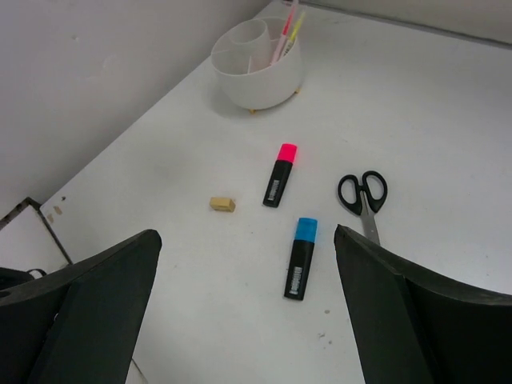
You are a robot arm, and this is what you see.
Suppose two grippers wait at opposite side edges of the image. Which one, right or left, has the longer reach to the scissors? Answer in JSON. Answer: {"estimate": "left"}
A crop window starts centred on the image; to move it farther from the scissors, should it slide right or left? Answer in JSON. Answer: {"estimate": "left"}
